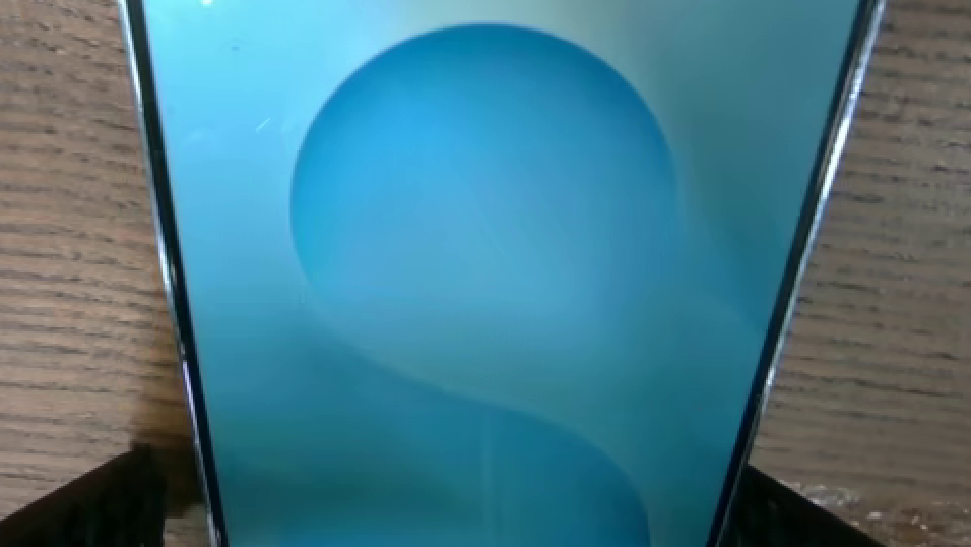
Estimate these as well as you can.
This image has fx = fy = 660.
Looking through the camera, the phone at [498, 92] is about 67mm away.
The arm's lateral step to align the jaws with the phone at [498, 92] is 7mm to the right.
The vertical component of the phone at [498, 92]'s offset from the gripper axis, in the wrist image, is 58mm up.
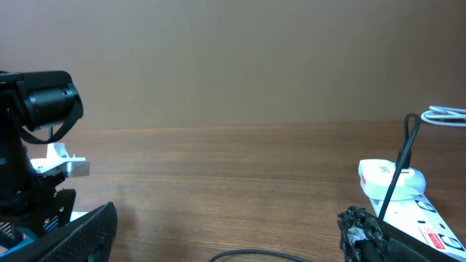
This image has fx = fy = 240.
Looking through the camera, the red marking at [434, 237] is about 250mm away.
The arm's lateral step to align the jaws with the red marking at [434, 237] is 217mm to the right.
The vertical component of the red marking at [434, 237]'s offset from the gripper axis, in the wrist image, is 137mm down.
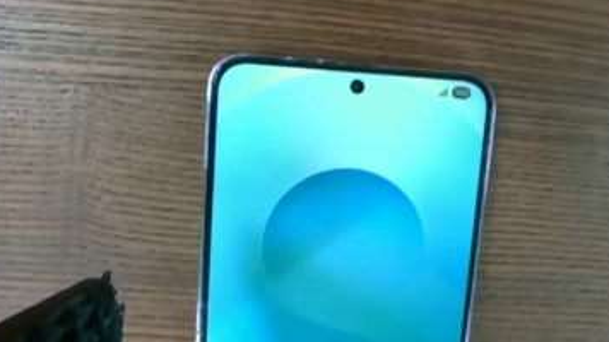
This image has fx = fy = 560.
Looking through the camera, the phone at [348, 144] is about 139mm away.
The arm's lateral step to align the jaws with the phone at [348, 144] is 9mm to the left.
The vertical component of the phone at [348, 144]'s offset from the gripper axis, in the wrist image, is 5mm up.
